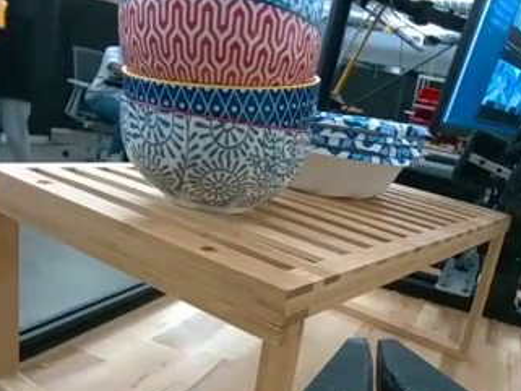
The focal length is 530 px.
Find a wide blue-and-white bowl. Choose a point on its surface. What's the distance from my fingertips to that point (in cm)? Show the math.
Where the fingertips would meet: pixel (374, 361), depth ~ 11.0 cm
Wide blue-and-white bowl: pixel (279, 107), depth ~ 29.3 cm
Ahead = object depth - fingertip depth = 29.3 - 11.0 = 18.3 cm
Right of the fingertips ~ -3.6 cm
Down from the fingertips ~ -10.9 cm
Distance = sqrt(ahead**2 + right**2 + down**2) = sqrt(18.3**2 + (-3.6)**2 + (-10.9)**2) = 21.6 cm
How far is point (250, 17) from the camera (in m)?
0.261
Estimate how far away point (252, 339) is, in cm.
53.3
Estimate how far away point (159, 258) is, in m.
0.261
